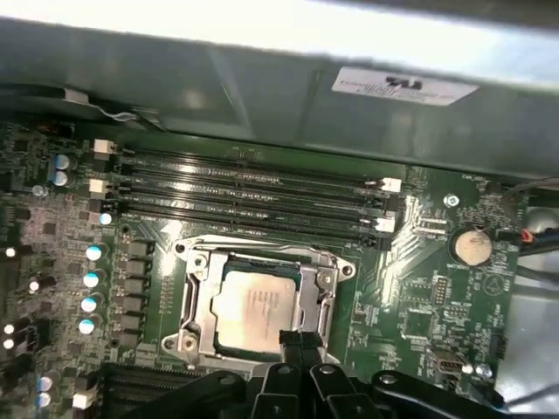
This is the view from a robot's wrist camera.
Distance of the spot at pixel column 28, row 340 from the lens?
Around 189 mm
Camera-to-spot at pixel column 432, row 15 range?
Around 42 mm
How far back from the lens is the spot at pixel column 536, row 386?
Around 215 mm
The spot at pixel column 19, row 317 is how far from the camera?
Around 197 mm
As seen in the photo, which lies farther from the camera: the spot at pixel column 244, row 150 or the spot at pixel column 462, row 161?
The spot at pixel column 244, row 150
